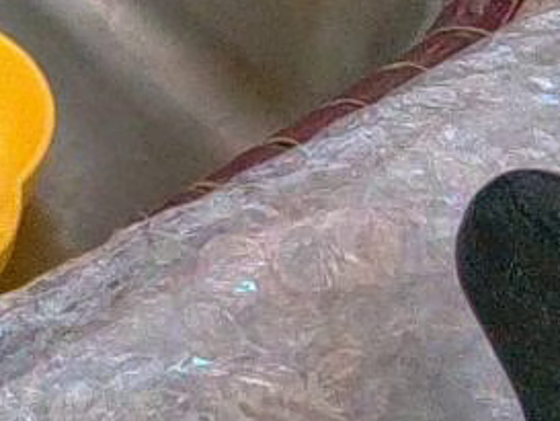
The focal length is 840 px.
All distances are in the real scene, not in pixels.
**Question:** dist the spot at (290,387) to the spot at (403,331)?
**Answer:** roughly 2.1 centimeters

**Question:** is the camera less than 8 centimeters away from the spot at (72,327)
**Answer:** no

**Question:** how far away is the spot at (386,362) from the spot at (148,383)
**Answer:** roughly 3.6 centimeters

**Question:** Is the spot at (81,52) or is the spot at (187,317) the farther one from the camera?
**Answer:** the spot at (81,52)

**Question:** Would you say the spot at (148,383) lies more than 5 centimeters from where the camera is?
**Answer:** yes

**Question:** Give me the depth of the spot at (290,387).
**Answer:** roughly 12.3 centimeters

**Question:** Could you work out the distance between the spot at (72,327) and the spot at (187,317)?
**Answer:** roughly 1.8 centimeters

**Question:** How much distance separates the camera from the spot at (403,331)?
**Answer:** roughly 13.2 centimeters

